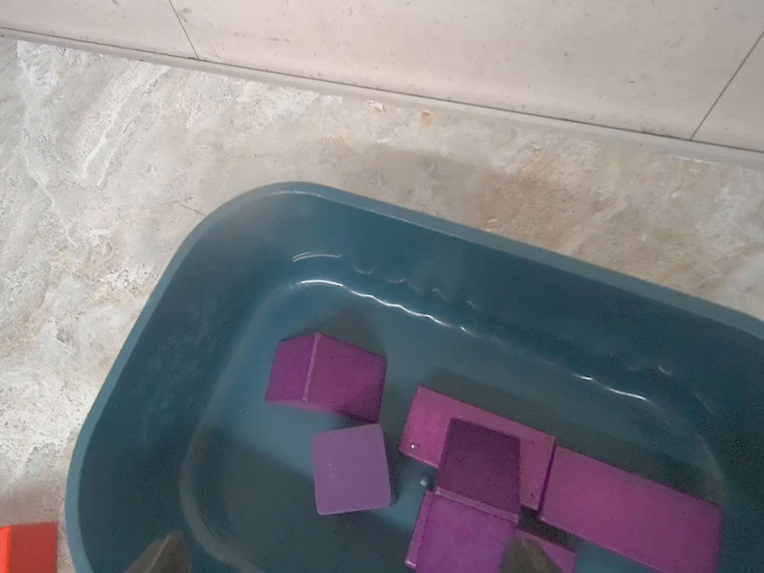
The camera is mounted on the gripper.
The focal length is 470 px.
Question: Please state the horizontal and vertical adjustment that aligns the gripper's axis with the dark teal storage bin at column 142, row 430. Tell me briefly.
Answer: Move the gripper 0.091 m left and 0.058 m down.

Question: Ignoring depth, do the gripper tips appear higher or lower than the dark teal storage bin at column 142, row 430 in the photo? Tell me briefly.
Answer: In the photo, the gripper tips appear lower than the dark teal storage bin at column 142, row 430.

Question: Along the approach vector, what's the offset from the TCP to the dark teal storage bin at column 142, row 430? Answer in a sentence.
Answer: The remaining forward travel before the fingers are even with the dark teal storage bin at column 142, row 430 is 0.096 m.

